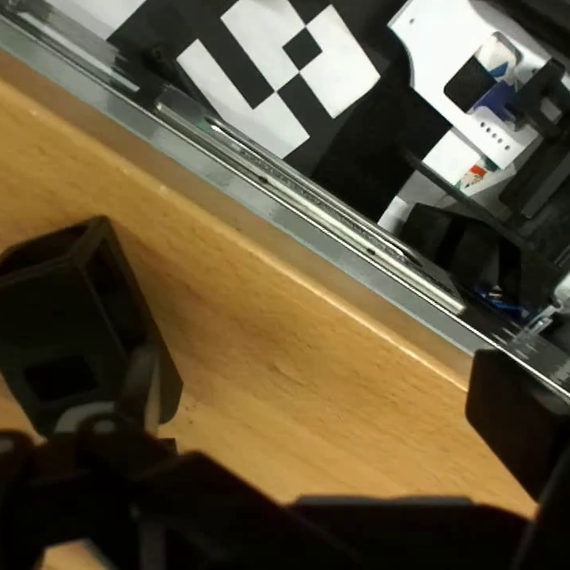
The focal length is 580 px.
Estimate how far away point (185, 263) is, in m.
0.222
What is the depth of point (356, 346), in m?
0.232
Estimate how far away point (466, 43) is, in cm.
38.3
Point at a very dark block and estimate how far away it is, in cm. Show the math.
Location: (55, 305)
Opposite edges: (2, 373), (147, 307)
Apparent span = √((147 - 2)² + (373 - 307)²) = 159 px
Actual span ≈ 5.7 cm
Depth = focal length × actual span / apparent span = 580 × 5.7 / 159 = 20.8 cm
